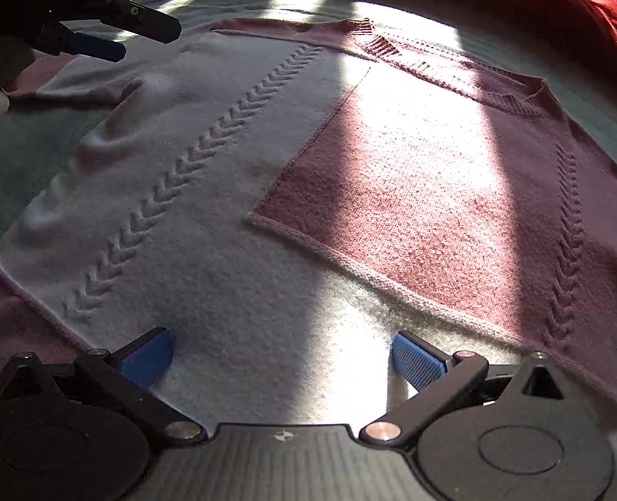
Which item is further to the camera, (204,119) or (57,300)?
(204,119)

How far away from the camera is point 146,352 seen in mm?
104

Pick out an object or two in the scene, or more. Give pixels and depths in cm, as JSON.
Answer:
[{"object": "sweater", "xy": [295, 196], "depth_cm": 17.6}]

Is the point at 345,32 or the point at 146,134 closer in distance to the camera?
the point at 146,134

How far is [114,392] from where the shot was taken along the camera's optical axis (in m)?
0.063

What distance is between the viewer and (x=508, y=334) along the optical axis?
0.142 metres

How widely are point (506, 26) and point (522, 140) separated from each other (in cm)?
34.1

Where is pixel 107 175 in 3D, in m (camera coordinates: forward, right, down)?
(0.190, -0.130, -0.050)

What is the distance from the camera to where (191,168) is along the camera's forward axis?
0.187 metres

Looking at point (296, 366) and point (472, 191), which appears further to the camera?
point (472, 191)

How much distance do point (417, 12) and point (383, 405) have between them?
0.468 metres

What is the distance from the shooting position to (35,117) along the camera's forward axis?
0.238m

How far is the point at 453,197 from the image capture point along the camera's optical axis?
179 mm

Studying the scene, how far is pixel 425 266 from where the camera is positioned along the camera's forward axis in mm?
158

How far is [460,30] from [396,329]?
407mm

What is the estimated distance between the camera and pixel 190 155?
0.634 feet

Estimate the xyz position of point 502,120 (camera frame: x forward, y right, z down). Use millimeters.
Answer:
(226, 157, -103)

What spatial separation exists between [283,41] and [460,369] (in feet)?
1.033
